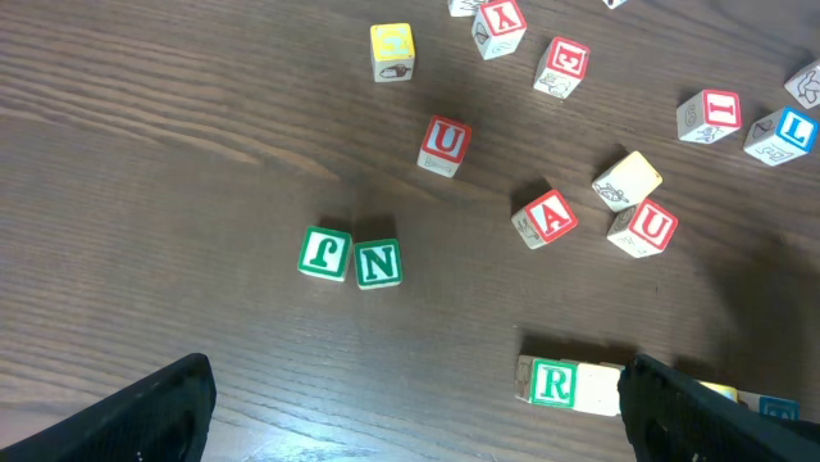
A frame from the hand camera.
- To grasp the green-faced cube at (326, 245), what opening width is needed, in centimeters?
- Approx. 3.0cm.
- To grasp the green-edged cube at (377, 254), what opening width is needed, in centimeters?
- Approx. 2.8cm.
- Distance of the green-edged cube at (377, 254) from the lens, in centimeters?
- Approx. 27.5cm.
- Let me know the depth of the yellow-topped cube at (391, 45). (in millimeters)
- Approx. 306mm.
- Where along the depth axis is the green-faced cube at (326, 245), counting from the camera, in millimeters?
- Approx. 273mm.
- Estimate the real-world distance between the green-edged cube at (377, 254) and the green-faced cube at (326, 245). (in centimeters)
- Approx. 3.4cm.
